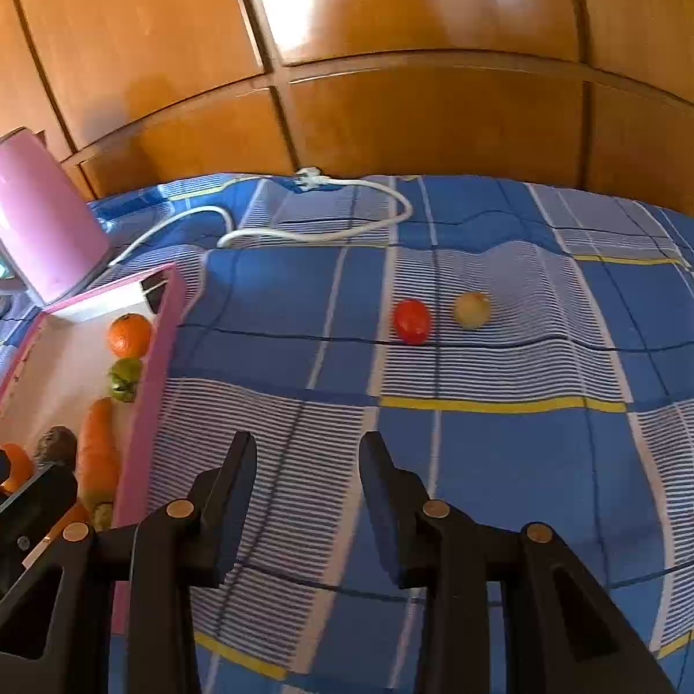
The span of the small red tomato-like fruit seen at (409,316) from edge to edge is 1.0 inches.
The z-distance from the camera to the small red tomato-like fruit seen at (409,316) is 8.5 inches.
